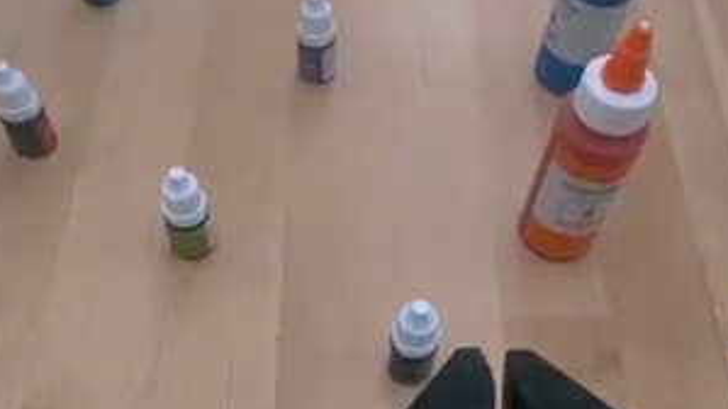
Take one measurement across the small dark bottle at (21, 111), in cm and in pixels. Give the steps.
Real size ≈ 4.4 cm
Edge pixels: (0, 64), (43, 158)
Size in pixels = sqrt((43 - 0)^2 + (158 - 64)^2) = 103 px
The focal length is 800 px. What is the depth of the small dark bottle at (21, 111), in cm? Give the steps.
Distance from the camera = focal length * real size / size in pixels = 800 * 4.4 / 103 = 34.2 cm
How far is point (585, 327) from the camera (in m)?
0.336
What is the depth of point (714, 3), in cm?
45.8
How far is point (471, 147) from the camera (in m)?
0.383
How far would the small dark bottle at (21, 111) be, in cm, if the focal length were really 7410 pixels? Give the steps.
Distance from the camera = focal length * real size / size in pixels = 7410 * 4.4 / 103 = 316.5 cm
